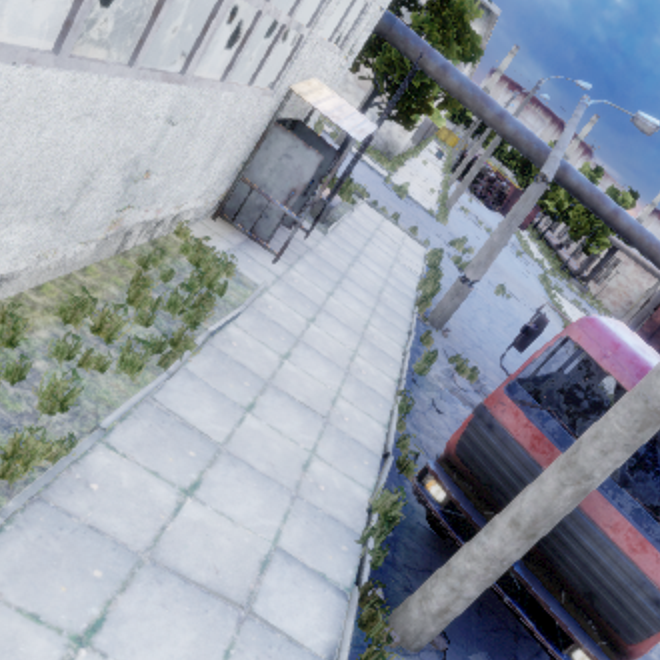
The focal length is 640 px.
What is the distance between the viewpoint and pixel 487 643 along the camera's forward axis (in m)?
7.15

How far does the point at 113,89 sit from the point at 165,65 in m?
11.4

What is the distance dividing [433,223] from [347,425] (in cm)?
2391

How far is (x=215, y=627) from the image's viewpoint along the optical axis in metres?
5.44

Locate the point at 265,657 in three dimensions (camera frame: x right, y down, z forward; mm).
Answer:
(-535, 2834, 5434)

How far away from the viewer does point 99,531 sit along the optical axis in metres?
5.68

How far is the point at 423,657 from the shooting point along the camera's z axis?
21.1 feet

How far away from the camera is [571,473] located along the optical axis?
5.27 metres

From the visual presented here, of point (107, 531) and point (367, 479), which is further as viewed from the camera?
point (367, 479)

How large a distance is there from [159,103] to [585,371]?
20.3 feet

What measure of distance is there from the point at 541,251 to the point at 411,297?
47.5 meters

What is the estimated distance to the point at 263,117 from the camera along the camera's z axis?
12.4m

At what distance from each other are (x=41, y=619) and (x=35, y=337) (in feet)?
11.3

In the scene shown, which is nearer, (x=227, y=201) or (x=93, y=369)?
(x=93, y=369)

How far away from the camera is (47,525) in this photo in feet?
18.0

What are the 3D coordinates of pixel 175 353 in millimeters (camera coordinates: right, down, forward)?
(-1837, 331, 8343)

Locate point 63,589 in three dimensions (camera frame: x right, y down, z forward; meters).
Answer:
(-1.97, 1.98, 5.06)

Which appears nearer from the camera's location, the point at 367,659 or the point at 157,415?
the point at 367,659

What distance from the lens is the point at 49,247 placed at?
786 centimetres

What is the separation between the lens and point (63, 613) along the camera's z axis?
16.0ft

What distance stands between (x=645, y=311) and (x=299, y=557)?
122ft

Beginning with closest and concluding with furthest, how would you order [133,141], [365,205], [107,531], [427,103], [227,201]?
[107,531] → [133,141] → [227,201] → [427,103] → [365,205]

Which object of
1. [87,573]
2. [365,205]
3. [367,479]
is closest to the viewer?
[87,573]
